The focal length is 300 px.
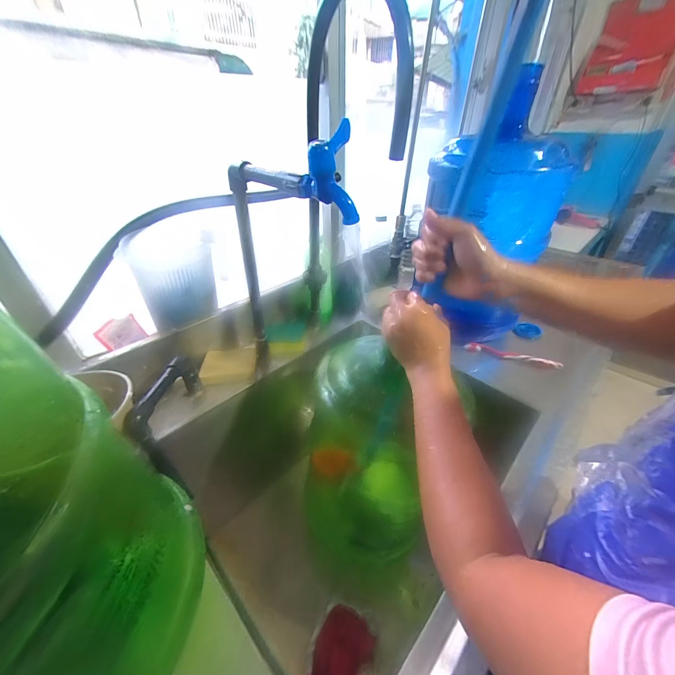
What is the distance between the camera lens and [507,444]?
1.638 feet

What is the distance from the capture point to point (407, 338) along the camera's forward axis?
1.275ft

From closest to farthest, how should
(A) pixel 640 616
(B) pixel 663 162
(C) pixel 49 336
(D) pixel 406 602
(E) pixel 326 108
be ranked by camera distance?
(A) pixel 640 616 < (C) pixel 49 336 < (D) pixel 406 602 < (E) pixel 326 108 < (B) pixel 663 162

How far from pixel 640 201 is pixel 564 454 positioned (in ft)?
5.588

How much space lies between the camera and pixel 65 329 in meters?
0.555

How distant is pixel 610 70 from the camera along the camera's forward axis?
1305 mm

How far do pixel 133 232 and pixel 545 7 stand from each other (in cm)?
157.3

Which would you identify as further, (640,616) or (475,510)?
(475,510)

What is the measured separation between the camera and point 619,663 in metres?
0.129

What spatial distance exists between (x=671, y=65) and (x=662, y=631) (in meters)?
2.037

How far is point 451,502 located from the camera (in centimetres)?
26.9

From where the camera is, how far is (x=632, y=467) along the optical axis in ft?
0.633

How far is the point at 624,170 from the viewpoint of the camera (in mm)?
1429

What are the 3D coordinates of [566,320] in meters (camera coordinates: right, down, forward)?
(0.262, -0.020, 0.348)

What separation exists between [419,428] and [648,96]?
191.8 centimetres

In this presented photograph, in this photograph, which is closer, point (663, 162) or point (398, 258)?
point (398, 258)

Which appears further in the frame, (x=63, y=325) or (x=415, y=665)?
(x=63, y=325)

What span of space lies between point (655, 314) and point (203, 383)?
0.646m

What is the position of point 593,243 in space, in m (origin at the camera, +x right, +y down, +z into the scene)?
(1.275, -0.466, 1.516)

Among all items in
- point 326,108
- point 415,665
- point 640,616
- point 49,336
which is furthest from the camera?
point 326,108

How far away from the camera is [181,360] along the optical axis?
508 mm

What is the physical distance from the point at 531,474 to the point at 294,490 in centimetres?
60.4

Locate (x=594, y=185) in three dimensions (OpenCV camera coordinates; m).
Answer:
(1.247, -0.739, 1.478)
